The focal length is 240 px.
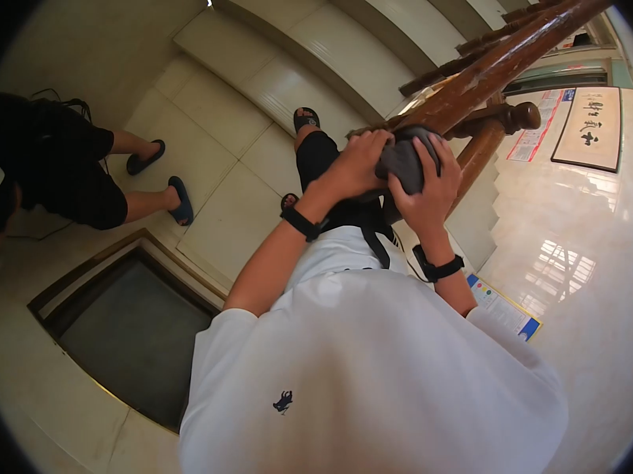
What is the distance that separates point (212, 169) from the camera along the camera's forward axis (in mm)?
1195

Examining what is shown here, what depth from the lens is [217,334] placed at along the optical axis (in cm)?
29.1

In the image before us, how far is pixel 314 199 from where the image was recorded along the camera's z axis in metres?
0.37

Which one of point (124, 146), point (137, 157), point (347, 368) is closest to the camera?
point (347, 368)

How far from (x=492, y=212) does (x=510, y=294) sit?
65.4 cm

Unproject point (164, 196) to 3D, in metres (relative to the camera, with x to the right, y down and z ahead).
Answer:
(-0.773, -0.207, 1.046)

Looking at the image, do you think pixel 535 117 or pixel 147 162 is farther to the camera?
pixel 147 162

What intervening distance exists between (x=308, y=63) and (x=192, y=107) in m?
0.68

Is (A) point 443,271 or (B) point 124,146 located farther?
(B) point 124,146

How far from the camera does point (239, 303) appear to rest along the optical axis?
0.34 meters

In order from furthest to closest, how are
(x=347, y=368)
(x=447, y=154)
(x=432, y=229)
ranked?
1. (x=432, y=229)
2. (x=447, y=154)
3. (x=347, y=368)

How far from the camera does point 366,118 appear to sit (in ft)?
3.06

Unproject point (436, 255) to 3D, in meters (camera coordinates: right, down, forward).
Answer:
(0.191, 0.029, 0.356)

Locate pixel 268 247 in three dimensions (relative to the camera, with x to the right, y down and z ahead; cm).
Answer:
(-7.3, 1.5, 36.5)

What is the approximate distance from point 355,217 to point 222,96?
111.6 centimetres

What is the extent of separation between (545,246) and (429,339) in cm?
173.4

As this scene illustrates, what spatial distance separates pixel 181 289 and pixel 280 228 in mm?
1122

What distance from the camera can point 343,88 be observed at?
35.39 inches

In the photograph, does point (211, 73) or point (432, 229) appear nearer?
point (432, 229)

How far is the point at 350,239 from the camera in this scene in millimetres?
494

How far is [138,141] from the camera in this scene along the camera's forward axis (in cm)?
95.9

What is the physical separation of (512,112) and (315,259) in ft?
2.37

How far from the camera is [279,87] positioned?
0.99 metres
